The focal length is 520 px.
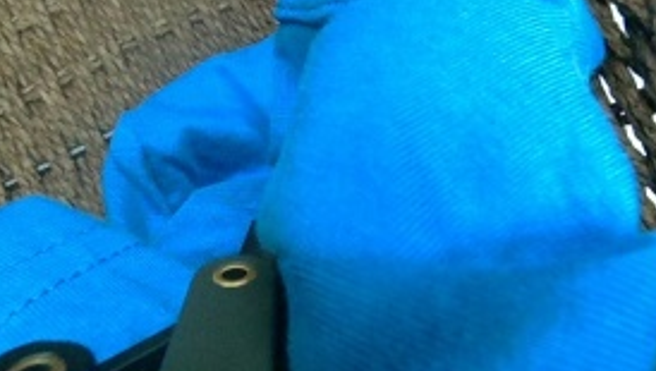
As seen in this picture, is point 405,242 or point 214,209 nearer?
point 405,242

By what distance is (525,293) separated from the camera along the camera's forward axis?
2.39 inches

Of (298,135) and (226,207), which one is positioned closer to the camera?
(298,135)

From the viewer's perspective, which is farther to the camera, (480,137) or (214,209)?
(214,209)

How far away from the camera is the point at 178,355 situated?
6.5 cm

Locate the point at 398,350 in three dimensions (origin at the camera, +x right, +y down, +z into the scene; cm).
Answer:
(0.9, 2.0, 6.3)

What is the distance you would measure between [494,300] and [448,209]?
15 mm

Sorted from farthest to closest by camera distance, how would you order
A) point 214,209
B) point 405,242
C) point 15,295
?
point 214,209
point 15,295
point 405,242

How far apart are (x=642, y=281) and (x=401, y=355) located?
30 mm

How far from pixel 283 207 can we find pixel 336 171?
0.41 inches

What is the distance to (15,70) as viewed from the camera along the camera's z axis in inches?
7.19

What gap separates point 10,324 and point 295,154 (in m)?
0.055

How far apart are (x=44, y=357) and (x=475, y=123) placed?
0.065 m

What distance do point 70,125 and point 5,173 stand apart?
0.086 feet

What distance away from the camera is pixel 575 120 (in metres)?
0.076

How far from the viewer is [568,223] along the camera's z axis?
7.0cm

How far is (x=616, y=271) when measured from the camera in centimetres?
6.0

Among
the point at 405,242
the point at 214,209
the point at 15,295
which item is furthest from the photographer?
the point at 214,209

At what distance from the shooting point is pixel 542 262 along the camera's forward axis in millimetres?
66

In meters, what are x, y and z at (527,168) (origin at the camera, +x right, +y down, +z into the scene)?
(0.028, -0.002, 0.073)

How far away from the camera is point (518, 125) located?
0.246ft

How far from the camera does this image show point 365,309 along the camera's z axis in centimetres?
6.8

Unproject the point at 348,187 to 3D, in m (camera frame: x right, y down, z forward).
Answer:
(0.003, 0.000, 0.076)
